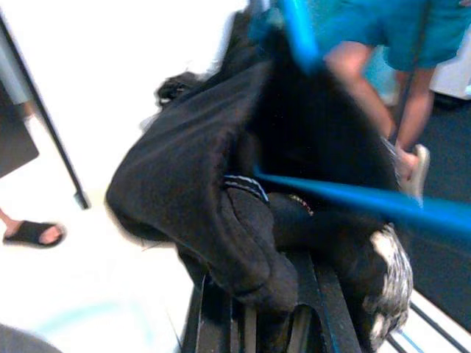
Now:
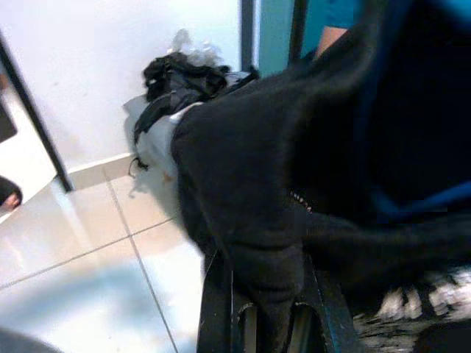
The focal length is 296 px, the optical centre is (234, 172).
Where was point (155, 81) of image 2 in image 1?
[169, 100]
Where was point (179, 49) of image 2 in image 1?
[189, 69]
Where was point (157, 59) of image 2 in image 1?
[170, 79]
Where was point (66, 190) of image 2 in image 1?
[85, 207]
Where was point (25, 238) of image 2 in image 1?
[44, 254]
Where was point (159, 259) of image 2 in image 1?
[173, 273]
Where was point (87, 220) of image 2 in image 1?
[104, 236]
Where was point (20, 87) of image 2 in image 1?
[43, 110]
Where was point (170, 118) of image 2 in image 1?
hidden
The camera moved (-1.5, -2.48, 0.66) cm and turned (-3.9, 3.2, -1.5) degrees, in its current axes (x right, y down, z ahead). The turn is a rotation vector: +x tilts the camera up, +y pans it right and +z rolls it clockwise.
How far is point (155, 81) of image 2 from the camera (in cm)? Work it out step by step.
Match in image 1: (169, 100)
Lens distortion: small
Without the rotation = (169, 100) rotated by (3.9, -3.2, 1.5) degrees = (152, 75)
Shift in y = 75 - 81 = -6 px, too small to triangulate
Estimated depth ≈ 101.3 cm
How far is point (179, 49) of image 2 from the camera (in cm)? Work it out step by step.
Match in image 1: (189, 69)
Lens distortion: small
Without the rotation = (189, 69) rotated by (3.9, -3.2, 1.5) degrees = (174, 43)
Shift in y = 43 - 49 = -6 px, too small to triangulate
Estimated depth ≈ 98.2 cm
